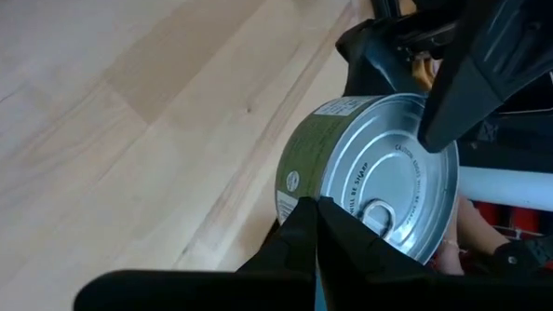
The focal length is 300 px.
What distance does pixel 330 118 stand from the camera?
120mm

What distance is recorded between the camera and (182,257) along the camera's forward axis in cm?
25.9

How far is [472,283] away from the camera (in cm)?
3.4

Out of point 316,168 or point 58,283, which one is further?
point 58,283

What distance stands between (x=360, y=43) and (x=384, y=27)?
2.2 centimetres

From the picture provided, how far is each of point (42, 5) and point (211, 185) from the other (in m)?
0.17

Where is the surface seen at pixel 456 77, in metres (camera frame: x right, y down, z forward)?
(0.070, -0.030, 0.117)

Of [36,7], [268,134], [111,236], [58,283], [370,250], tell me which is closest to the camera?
[370,250]

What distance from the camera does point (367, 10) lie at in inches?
20.09

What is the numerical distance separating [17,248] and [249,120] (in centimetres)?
20.2

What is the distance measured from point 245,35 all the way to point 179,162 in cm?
13.8

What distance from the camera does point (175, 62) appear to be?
23.6cm

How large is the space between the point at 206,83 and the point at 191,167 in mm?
73

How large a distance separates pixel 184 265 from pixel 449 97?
9.36 inches

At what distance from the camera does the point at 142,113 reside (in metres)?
0.22

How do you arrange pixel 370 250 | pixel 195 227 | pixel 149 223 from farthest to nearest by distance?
pixel 195 227, pixel 149 223, pixel 370 250

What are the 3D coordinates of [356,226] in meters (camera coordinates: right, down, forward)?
(0.020, 0.018, 0.075)

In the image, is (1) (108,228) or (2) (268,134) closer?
(1) (108,228)

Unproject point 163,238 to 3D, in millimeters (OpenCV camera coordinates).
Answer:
(-91, 67, 242)

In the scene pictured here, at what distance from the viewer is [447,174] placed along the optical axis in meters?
0.14

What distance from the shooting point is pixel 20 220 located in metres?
0.17

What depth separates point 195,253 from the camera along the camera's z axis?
270 mm

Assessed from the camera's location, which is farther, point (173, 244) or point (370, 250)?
point (173, 244)
